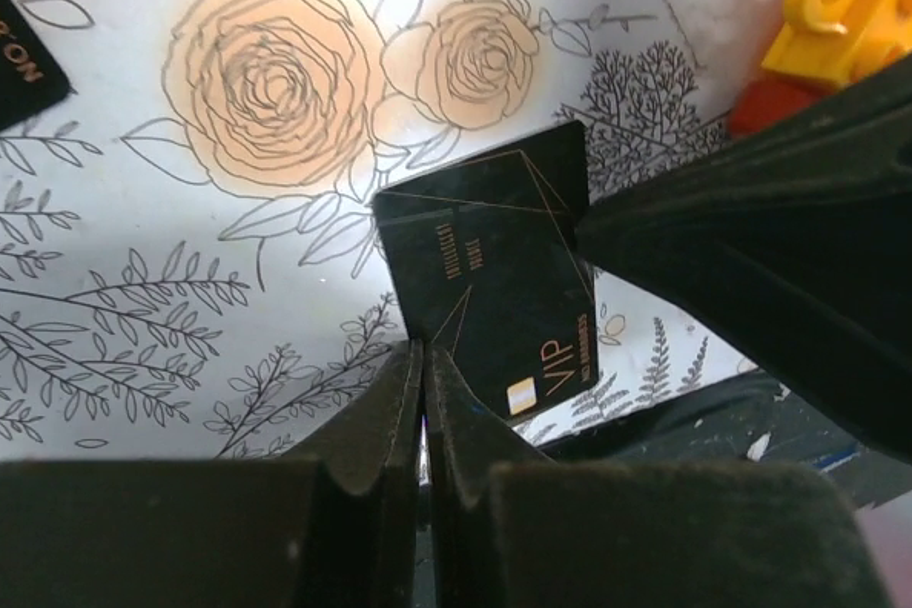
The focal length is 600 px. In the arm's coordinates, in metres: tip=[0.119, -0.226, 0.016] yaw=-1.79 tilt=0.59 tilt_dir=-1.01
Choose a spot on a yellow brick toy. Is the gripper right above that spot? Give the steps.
Yellow brick toy: pixel (862, 14)
Going straight down, the gripper lands at: (417, 352)
Gap right in the picture ~ 0.090 m
Gap up in the picture ~ 0.078 m
Picture right, in the arm's axes = (cos(yaw), sin(yaw)) = (cos(-1.79), sin(-1.79)) = (-0.217, -0.976)
Picture up, in the arm's axes = (-sin(yaw), cos(yaw)) = (0.976, -0.217)
Move = gap right * picture right + gap up * picture up = 0.090 * (-0.217, -0.976) + 0.078 * (0.976, -0.217) = (0.057, -0.105) m
New position = tip + move = (0.119, -0.226) + (0.057, -0.105) = (0.176, -0.331) m
Length of the move = sqrt(0.057**2 + (-0.105)**2) = 0.119 m
Lined up (within 0.02 m)? 0.119 >= 0.02, so no
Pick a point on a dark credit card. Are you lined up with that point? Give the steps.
Dark credit card: pixel (493, 283)
Going straight down, the gripper lands at: (417, 352)
Gap right in the picture ~ 0.021 m
Gap up in the picture ~ 0.016 m
Picture right, in the arm's axes = (cos(yaw), sin(yaw)) = (cos(-1.79), sin(-1.79)) = (-0.217, -0.976)
Picture up, in the arm's axes = (-sin(yaw), cos(yaw)) = (0.976, -0.217)
Move = gap right * picture right + gap up * picture up = 0.021 * (-0.217, -0.976) + 0.016 * (0.976, -0.217) = (0.011, -0.024) m
New position = tip + move = (0.119, -0.226) + (0.011, -0.024) = (0.130, -0.250) m
Length of the move = sqrt(0.011**2 + (-0.024)**2) = 0.026 m
Lined up (within 0.02 m)? 0.026 >= 0.02, so no
